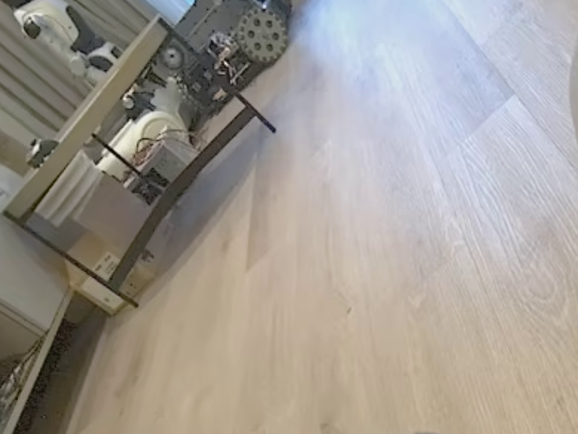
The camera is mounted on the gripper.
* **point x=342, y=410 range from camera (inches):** 41.9
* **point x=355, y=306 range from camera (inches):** 49.4
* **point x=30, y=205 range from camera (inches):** 94.4
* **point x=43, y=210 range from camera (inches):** 95.5
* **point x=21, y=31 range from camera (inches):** 147.8
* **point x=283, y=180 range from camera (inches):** 82.0
